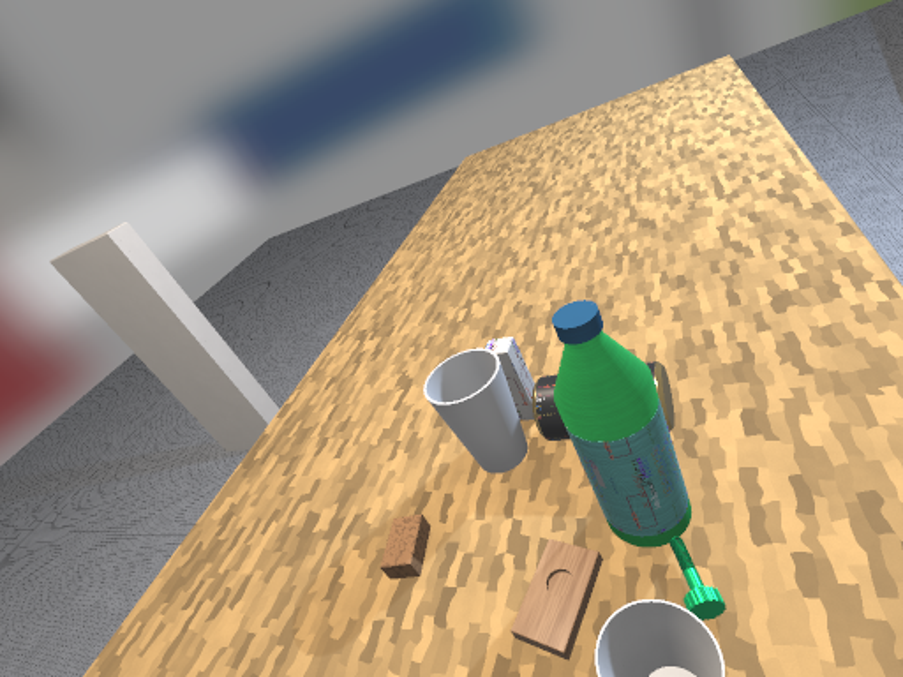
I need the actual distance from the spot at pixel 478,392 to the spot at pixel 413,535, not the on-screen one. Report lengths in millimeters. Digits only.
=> 151
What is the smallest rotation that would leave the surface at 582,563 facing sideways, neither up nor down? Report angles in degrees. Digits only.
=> 89
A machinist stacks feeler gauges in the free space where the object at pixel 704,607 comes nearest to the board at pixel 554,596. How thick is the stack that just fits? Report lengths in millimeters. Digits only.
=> 53
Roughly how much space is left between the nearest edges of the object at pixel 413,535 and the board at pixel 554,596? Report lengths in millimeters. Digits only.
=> 110
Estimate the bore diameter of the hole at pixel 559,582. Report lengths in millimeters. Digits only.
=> 22
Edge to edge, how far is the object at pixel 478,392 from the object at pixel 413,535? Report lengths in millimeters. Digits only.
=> 77
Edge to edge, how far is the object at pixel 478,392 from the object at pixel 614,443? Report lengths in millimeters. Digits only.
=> 91
